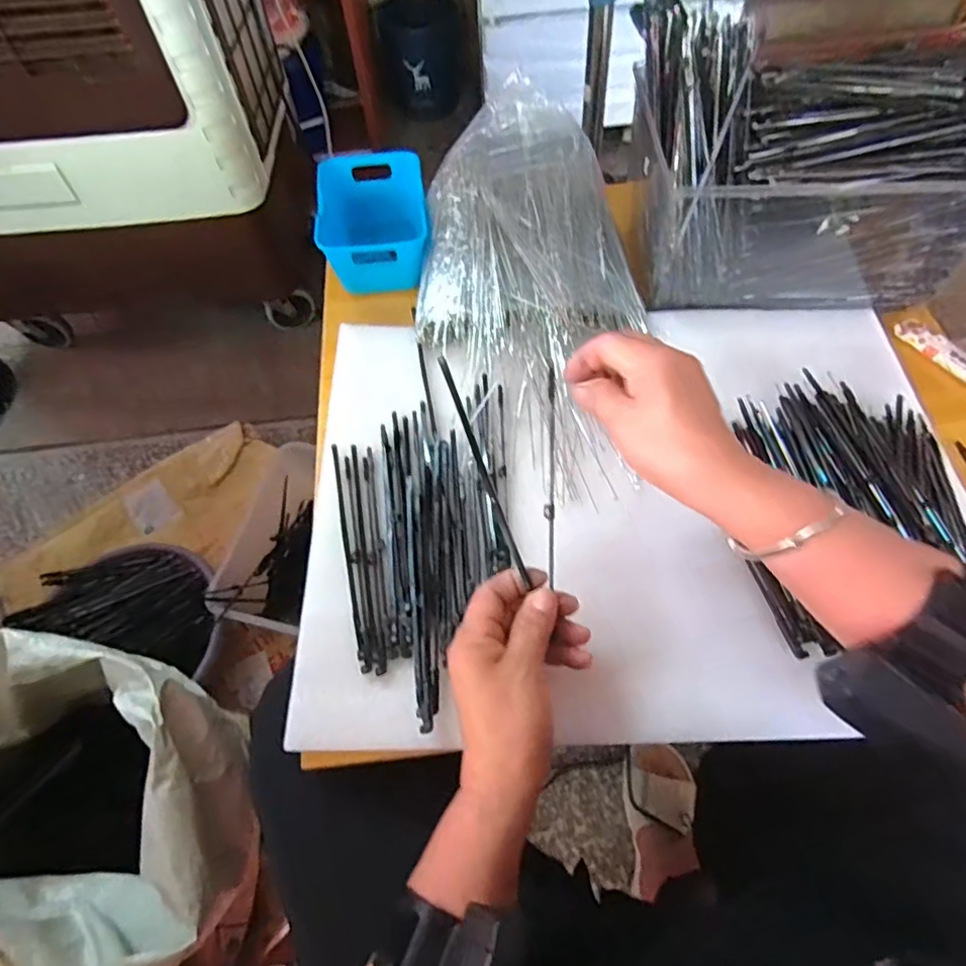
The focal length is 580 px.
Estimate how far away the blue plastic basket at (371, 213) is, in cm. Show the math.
Endpoints: (371, 151), (371, 294)
Actual size ≈ 14.9 cm
Apparent size = 294 − 151 = 143 px
Distance from the camera = focal length × actual size ÷ apparent size = 580 × 14.9 ÷ 143 = 60.4 cm
